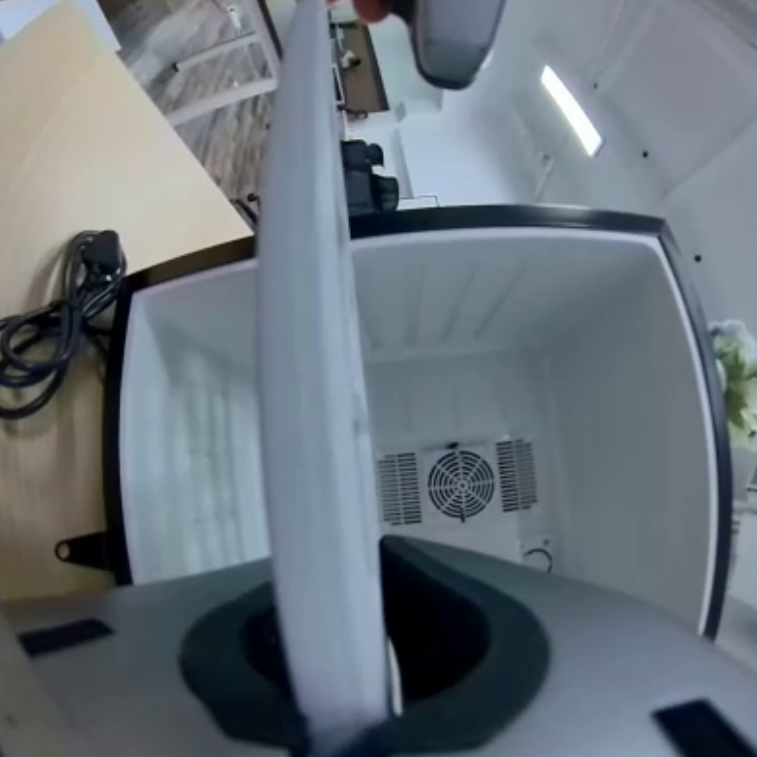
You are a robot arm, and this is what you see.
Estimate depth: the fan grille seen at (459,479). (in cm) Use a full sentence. In this image, the depth of the fan grille seen at (459,479) is roughly 33.1cm.
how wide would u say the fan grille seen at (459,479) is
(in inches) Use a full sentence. To fit around the fan grille seen at (459,479), the fingers should spread 3.3in.
